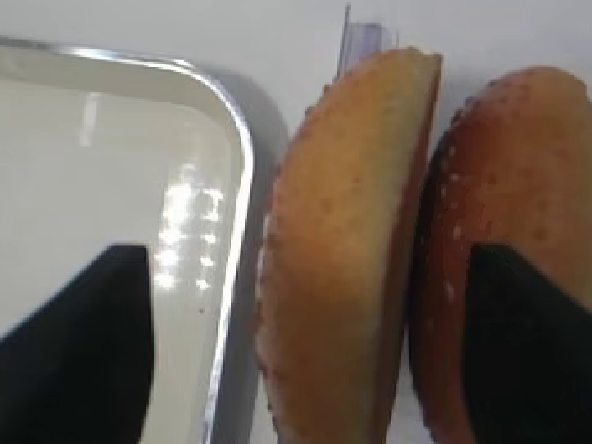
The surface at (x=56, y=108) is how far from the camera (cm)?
Roughly 25.8 cm from the viewpoint.
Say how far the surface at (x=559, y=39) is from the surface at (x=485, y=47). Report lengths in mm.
Looks like 22 mm.
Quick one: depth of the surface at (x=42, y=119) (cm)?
It's roughly 25.8 cm from the lens.
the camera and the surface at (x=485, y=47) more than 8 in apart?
Yes
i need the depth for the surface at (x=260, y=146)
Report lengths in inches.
Somewhere near 9.9 in.
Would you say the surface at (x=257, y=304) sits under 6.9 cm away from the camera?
No
